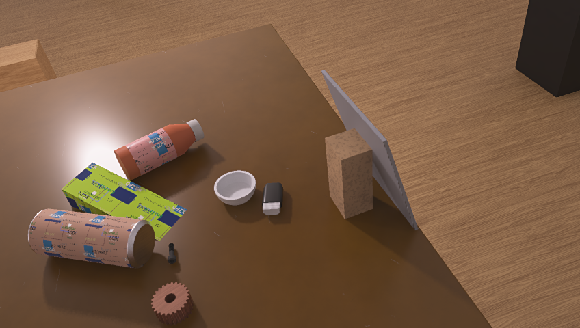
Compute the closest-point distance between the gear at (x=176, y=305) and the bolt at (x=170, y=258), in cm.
About 4.0 centimetres.

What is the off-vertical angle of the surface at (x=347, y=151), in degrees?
About 90°.

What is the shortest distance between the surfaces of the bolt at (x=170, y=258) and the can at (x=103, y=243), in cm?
About 1.6 centimetres.

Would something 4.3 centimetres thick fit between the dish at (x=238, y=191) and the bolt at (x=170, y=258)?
Yep.

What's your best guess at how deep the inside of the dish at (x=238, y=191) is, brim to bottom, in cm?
About 1.3 centimetres.

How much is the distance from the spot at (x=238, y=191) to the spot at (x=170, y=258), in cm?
About 12.3 centimetres.

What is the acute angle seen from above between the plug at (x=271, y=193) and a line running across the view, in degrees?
About 88°.

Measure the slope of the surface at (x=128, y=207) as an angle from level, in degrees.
About 12°.

